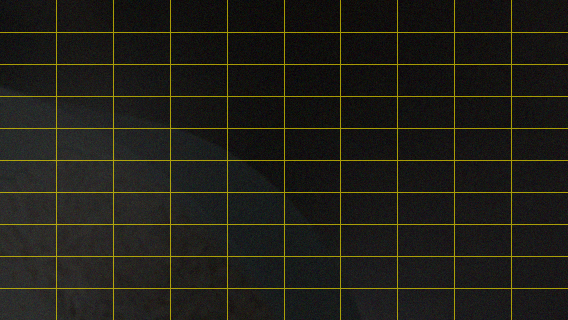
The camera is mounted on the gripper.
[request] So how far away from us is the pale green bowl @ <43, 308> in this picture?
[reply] 0.14 m
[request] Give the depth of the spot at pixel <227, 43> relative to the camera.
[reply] 0.21 m
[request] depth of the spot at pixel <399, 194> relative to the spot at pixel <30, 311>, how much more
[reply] 0.07 m
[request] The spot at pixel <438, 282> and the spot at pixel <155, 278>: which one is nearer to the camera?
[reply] the spot at pixel <155, 278>
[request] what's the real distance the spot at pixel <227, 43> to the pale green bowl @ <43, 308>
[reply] 0.11 m
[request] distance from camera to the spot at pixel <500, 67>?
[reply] 0.20 m
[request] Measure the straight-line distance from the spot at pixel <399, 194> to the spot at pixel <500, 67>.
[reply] 0.06 m
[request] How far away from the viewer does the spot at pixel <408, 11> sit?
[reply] 0.20 m
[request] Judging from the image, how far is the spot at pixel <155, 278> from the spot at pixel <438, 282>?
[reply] 0.11 m
